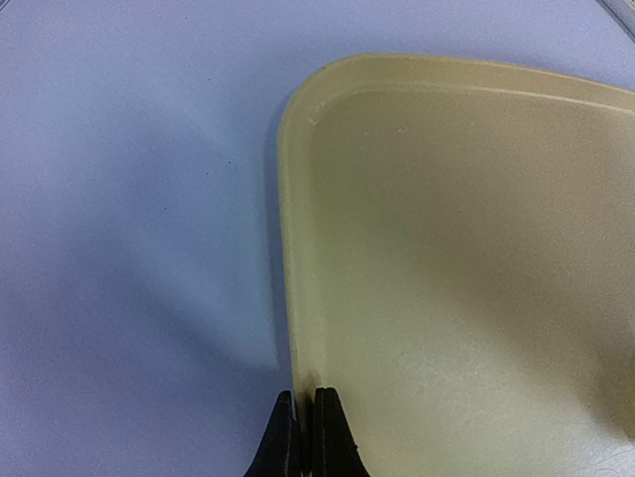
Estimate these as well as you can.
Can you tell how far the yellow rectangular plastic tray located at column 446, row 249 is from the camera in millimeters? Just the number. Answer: 105
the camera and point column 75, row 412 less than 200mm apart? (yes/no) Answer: yes
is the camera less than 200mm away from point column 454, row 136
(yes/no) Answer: yes
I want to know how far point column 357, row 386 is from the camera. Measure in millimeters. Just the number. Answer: 99
